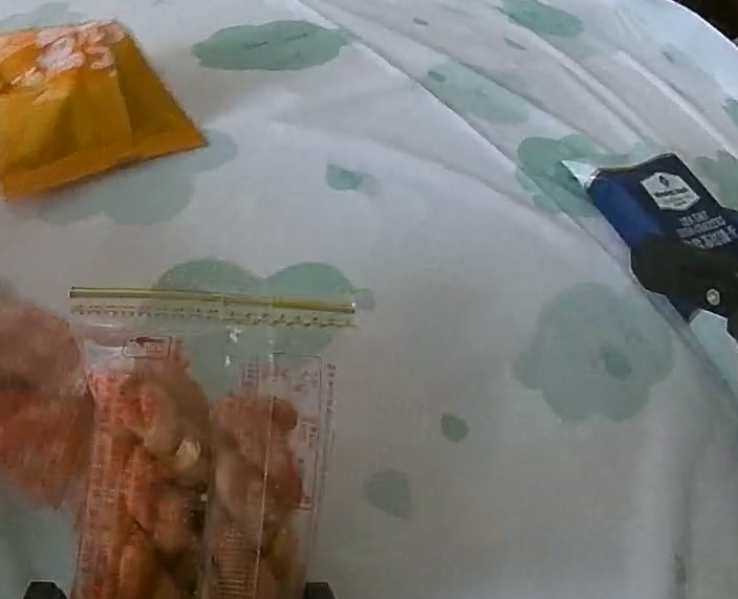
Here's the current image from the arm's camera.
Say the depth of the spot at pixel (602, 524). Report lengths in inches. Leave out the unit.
6.0
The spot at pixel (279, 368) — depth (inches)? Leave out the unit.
4.4
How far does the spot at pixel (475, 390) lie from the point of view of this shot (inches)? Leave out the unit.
6.6
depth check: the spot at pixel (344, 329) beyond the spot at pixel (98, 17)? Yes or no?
No.
